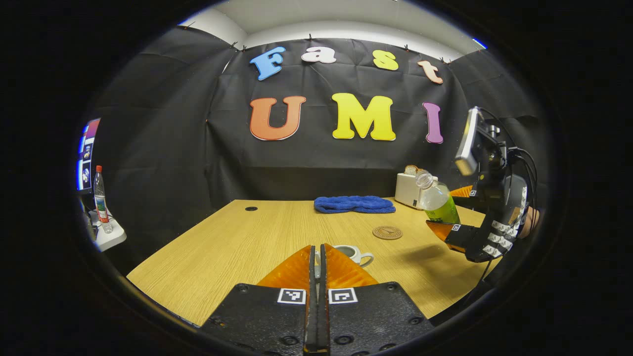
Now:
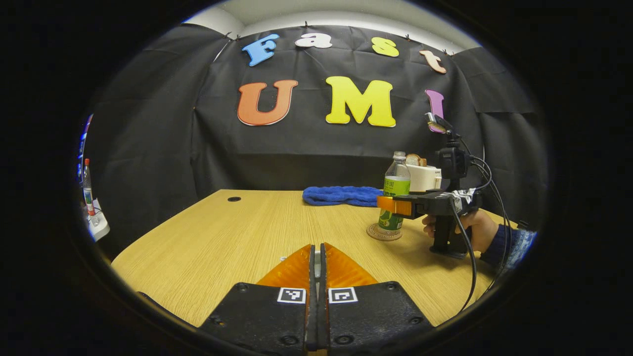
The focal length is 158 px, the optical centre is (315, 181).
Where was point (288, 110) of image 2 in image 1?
[298, 126]
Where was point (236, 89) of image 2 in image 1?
[247, 104]
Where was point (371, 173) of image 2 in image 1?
[374, 184]
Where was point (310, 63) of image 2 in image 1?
[316, 79]
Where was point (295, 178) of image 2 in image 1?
[306, 190]
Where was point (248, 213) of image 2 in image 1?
[265, 221]
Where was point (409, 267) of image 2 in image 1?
[409, 261]
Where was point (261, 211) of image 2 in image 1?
[279, 219]
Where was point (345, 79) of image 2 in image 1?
[350, 95]
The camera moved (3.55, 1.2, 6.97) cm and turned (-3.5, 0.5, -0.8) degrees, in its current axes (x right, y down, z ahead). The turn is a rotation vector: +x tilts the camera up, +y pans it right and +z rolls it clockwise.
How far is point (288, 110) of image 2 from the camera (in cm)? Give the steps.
In image 1: (298, 126)
Lens distortion: too large to triangulate
Depth by eye ≈ 63.9 cm
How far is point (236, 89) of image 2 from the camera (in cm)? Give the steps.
In image 1: (247, 104)
Lens distortion: too large to triangulate
Depth by eye ≈ 61.2 cm
